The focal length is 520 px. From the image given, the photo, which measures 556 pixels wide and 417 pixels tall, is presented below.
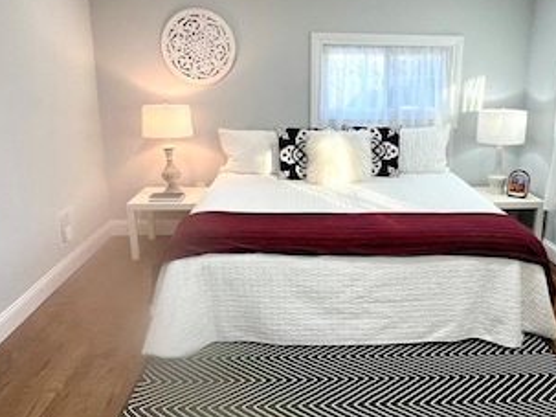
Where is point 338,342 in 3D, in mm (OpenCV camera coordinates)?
(335, 711, 2741)

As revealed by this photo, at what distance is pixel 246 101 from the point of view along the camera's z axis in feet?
14.2

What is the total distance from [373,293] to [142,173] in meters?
2.57

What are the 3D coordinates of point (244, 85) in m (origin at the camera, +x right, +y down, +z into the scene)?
(-0.24, -1.00, 4.30)

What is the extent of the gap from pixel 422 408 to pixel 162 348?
4.24 ft

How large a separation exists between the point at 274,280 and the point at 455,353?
102cm

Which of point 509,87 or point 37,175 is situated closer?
point 37,175

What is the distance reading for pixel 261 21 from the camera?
4.17 metres

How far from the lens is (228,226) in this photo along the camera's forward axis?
8.87 feet

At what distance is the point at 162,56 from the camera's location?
167 inches

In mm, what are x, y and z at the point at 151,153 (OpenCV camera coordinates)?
(-1023, -458, 4470)

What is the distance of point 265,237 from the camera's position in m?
2.63

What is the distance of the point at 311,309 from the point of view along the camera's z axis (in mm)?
2694

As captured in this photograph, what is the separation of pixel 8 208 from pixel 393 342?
2.22 meters

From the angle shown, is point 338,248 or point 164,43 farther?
point 164,43

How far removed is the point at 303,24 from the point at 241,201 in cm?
178

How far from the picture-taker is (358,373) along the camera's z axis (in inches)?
98.0

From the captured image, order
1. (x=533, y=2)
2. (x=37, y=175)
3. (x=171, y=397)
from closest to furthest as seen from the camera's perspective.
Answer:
(x=171, y=397)
(x=37, y=175)
(x=533, y=2)

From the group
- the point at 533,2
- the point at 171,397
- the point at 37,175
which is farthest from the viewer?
the point at 533,2

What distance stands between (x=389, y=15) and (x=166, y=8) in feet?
5.80

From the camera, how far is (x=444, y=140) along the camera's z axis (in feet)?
13.2

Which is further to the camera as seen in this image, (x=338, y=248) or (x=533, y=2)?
(x=533, y=2)

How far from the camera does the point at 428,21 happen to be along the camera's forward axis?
415cm
